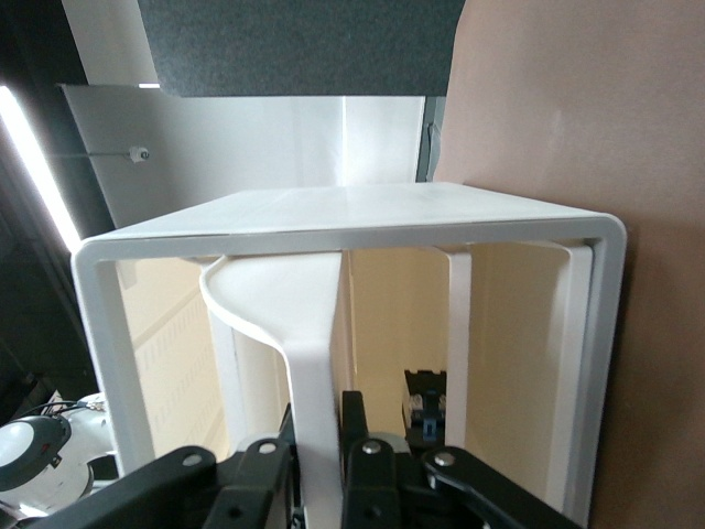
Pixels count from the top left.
Where along the depth axis is the spot at [291, 76], counting from the camera? Reply in plain English. Answer: Measured from the camera, the spot at [291, 76] is 245.4 cm away.
How far off is the spot at [506, 211] from whoever took this picture? Reply in plain English. Answer: The range from the camera to the spot at [506, 211] is 24.8 cm.
How far does the camera sit from the spot at [462, 254]? Reply in plain English. Answer: The spot at [462, 254] lies at roughly 23.0 cm from the camera.
I'd like to know the distance between the spot at [576, 386] and the spot at [581, 75]. Reply in plain English. Answer: A string stretched from the spot at [576, 386] to the spot at [581, 75] would measure 19.9 cm.
